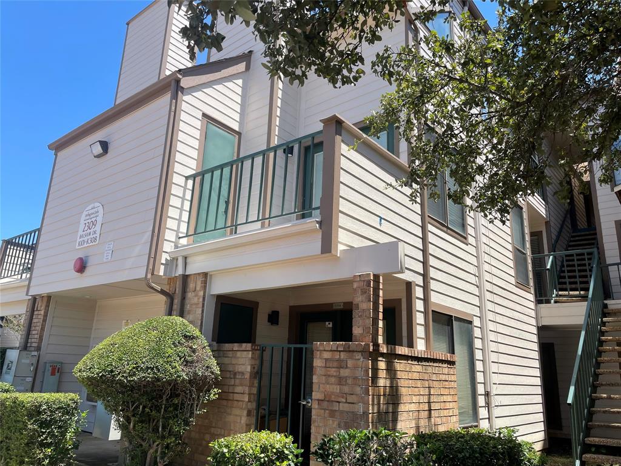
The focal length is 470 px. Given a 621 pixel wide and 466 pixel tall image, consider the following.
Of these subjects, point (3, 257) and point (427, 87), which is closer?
point (427, 87)

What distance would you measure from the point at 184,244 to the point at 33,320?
5031 millimetres

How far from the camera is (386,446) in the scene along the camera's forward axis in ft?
14.0

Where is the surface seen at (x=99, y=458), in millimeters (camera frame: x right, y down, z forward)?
(-3381, 3614, 7465)

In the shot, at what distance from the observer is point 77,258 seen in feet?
28.3

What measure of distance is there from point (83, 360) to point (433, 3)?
241 inches

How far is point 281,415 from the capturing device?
7.50 meters

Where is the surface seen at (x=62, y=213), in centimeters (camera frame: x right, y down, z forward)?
(-510, -39, 959)

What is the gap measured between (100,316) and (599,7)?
10522 millimetres

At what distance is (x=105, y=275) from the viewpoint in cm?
797

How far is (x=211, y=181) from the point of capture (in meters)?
7.28

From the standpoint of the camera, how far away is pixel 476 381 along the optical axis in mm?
8156

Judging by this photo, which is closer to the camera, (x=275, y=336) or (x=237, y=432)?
(x=237, y=432)

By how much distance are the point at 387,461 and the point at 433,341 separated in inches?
125

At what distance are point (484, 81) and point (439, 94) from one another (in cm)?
63

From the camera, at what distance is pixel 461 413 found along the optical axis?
24.6 feet

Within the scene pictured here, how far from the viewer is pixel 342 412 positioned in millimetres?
5070

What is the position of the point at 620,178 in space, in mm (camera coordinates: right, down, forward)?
(7354, -1301, 11031)

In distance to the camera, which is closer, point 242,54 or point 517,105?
point 517,105

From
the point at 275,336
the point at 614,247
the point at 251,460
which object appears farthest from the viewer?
the point at 614,247

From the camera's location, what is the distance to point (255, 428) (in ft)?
20.1

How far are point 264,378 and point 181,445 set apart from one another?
249 cm

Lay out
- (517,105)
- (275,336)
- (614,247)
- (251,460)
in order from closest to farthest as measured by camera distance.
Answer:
(251,460) → (517,105) → (275,336) → (614,247)
